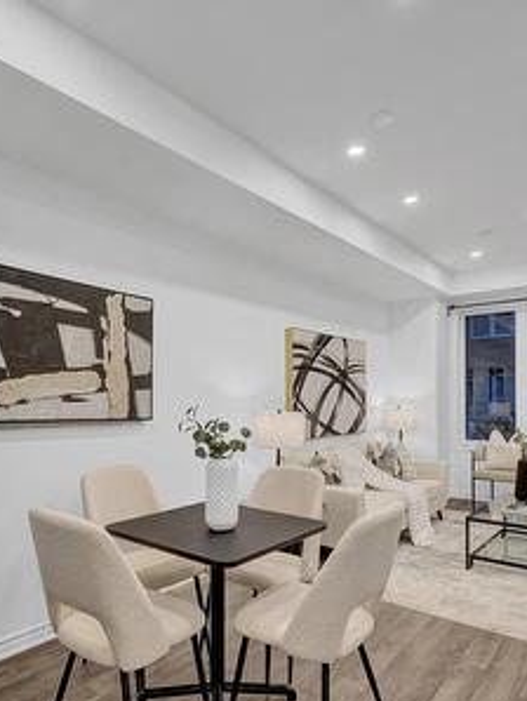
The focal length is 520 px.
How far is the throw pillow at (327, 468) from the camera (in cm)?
446.5
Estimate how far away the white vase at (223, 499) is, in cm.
228.9
